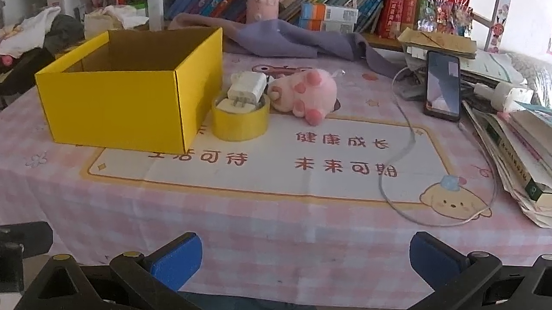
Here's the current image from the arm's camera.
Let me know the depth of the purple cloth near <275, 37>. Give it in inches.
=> The purple cloth near <275, 37> lies at roughly 27.6 in from the camera.
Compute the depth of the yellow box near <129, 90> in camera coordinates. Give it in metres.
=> In camera coordinates, the yellow box near <129, 90> has a depth of 0.342 m.
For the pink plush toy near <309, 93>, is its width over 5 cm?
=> yes
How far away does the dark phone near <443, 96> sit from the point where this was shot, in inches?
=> The dark phone near <443, 96> has a depth from the camera of 22.3 in.
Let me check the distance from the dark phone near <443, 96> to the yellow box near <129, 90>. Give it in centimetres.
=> The dark phone near <443, 96> and the yellow box near <129, 90> sit about 52.8 cm from each other.
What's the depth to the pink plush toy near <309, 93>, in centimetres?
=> Seen from the camera, the pink plush toy near <309, 93> lies at a depth of 47.0 cm.
